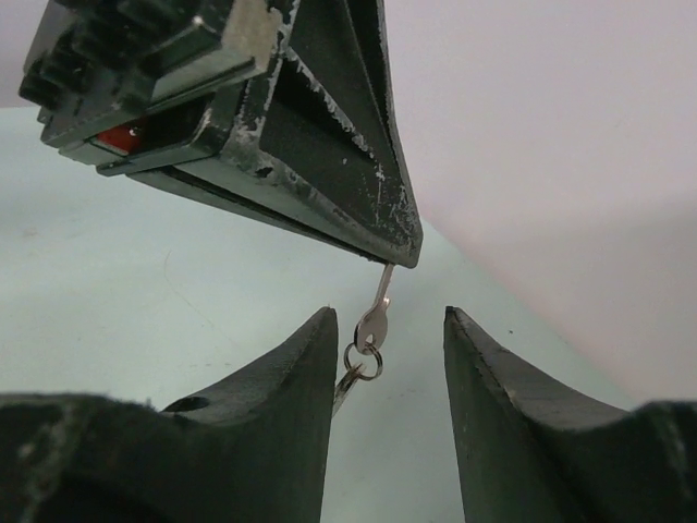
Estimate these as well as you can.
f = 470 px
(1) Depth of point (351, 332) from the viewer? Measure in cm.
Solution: 47.3 cm or so.
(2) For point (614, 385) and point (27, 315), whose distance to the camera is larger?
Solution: That would be point (614, 385).
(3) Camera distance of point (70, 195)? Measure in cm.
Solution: Maybe 44.8 cm.
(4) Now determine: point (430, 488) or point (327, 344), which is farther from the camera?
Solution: My answer is point (430, 488).
